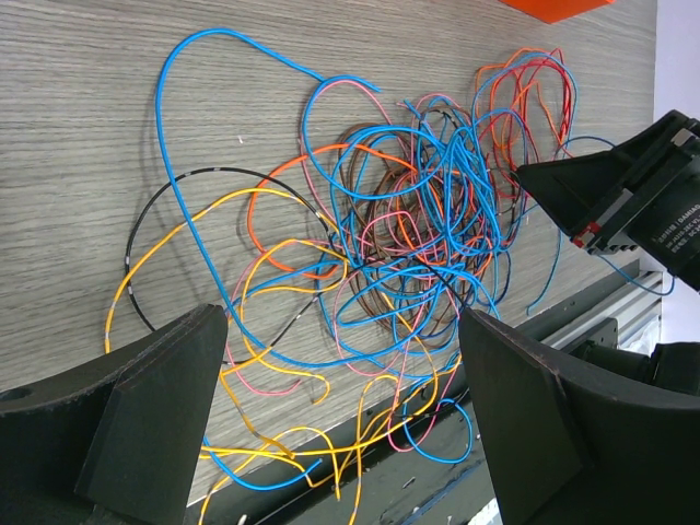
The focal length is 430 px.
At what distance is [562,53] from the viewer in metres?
0.410

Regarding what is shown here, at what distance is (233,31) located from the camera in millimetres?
202

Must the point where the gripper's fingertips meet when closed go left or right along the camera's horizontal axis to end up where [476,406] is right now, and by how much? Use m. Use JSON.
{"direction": "right", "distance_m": 0.041}

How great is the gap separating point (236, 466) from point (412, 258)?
159 millimetres

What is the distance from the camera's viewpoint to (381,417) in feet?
0.965

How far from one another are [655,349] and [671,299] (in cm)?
31.6

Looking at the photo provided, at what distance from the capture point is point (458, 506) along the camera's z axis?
0.352 metres

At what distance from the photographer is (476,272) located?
1.077ft

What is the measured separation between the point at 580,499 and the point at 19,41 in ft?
0.712

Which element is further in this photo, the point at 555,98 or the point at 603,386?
the point at 555,98

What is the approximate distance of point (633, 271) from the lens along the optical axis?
64.1 cm

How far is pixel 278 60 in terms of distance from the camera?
22.1 centimetres

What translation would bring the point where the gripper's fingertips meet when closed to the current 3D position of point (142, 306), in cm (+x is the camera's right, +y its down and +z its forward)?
(-8.8, 0.0, 3.9)

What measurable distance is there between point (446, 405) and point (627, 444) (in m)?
0.296

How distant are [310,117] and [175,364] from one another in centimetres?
16.9

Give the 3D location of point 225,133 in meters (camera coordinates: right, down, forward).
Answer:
(-0.060, -0.063, 0.206)

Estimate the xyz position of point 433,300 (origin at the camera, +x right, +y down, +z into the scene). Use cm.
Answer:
(5.5, 2.4, 28.6)

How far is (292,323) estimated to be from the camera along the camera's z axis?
23.5 cm

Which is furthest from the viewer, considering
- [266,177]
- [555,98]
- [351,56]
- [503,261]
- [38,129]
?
[555,98]

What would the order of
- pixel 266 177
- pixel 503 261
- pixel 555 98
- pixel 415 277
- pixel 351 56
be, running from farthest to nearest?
1. pixel 555 98
2. pixel 503 261
3. pixel 415 277
4. pixel 351 56
5. pixel 266 177

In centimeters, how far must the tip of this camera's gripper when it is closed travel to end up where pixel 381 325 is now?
13.5

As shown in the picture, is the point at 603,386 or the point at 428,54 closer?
the point at 603,386

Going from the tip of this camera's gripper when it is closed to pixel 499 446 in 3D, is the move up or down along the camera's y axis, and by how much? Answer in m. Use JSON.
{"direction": "down", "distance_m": 0.029}

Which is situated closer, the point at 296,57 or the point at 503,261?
the point at 296,57

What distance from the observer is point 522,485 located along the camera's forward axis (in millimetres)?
96

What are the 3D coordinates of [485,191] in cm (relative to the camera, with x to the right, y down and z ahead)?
(10.0, -5.4, 32.0)

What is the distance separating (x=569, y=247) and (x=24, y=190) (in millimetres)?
463
